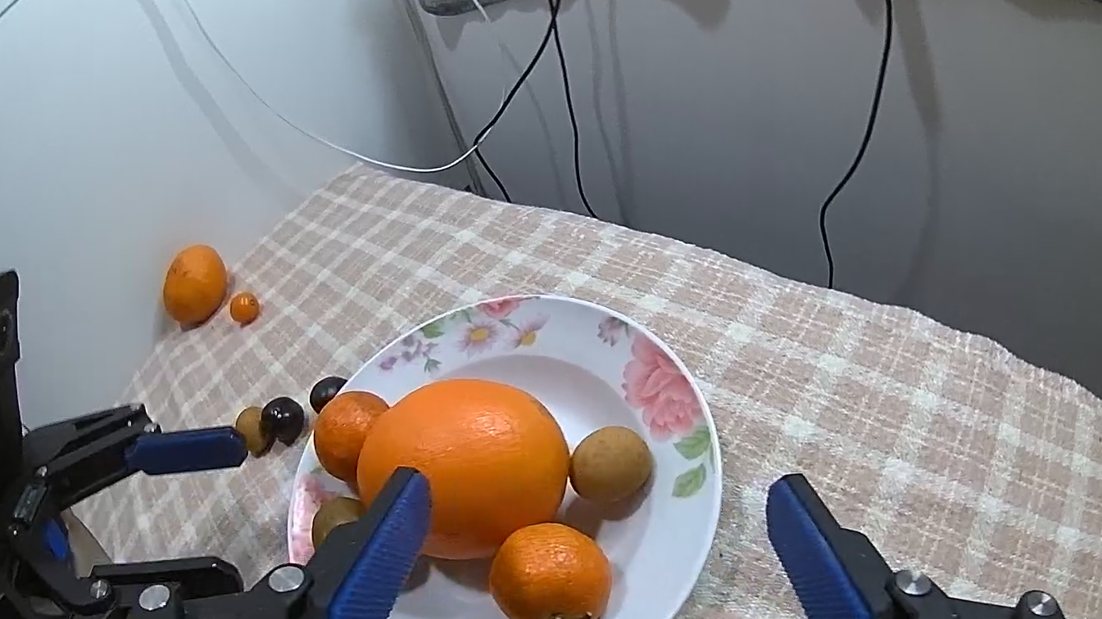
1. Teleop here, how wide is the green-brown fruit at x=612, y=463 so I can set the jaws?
Roughly 30 millimeters
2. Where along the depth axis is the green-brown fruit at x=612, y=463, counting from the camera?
Roughly 170 millimeters
